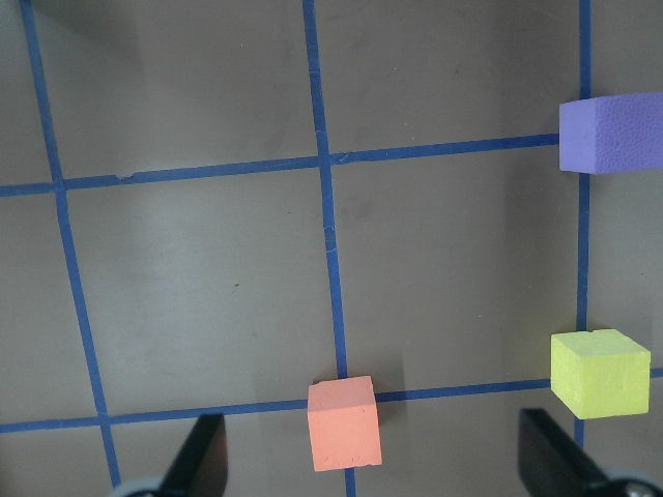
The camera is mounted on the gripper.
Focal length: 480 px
> How far from the camera would you say the spot at pixel x=359, y=363 is?
47.2 cm.
> Please tell me the depth of the spot at pixel x=104, y=137 as seen from the camera.
42.9 cm.
> I'm checking: the spot at pixel x=321, y=54 further than 80 cm from the camera? (Y/N)
N.
> how far is the spot at pixel x=175, y=290 from the spot at pixel x=386, y=462 in real life
27.5 cm.
> distance camera the spot at pixel x=351, y=42
41.4 cm.
> At what distance from the camera does the spot at pixel x=141, y=445 appear?
48.6 cm.
> depth from camera for the spot at pixel x=386, y=462
49.4 cm.
